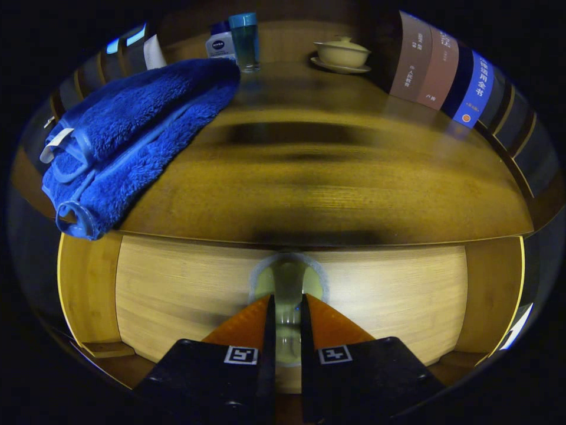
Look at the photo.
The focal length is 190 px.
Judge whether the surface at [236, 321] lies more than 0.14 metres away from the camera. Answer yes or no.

no

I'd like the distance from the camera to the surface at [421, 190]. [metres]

0.078 metres

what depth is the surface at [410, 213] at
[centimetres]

7.3 centimetres

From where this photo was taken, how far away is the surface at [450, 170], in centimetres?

8.5 centimetres

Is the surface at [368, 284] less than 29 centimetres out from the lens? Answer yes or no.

yes

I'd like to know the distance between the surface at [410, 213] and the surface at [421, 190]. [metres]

0.020 metres

